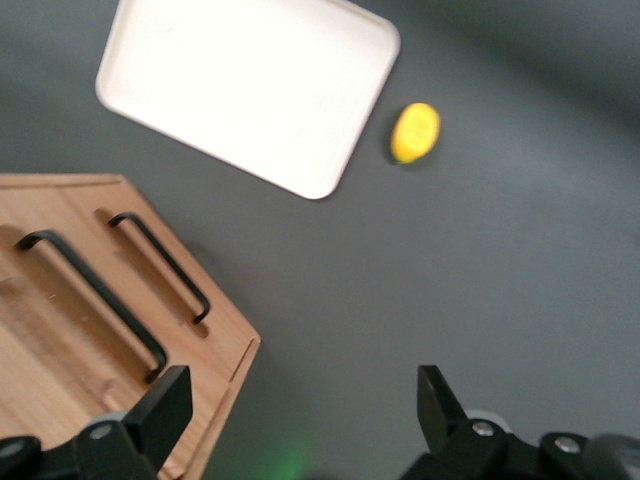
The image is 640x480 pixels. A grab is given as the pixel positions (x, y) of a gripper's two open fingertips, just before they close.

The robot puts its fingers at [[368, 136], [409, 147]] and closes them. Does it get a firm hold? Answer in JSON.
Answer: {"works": false, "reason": "finger_hits_object"}

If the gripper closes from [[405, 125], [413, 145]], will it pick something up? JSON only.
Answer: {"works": false, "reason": "too_narrow"}

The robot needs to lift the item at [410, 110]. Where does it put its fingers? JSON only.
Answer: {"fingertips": [[387, 128], [436, 141]]}

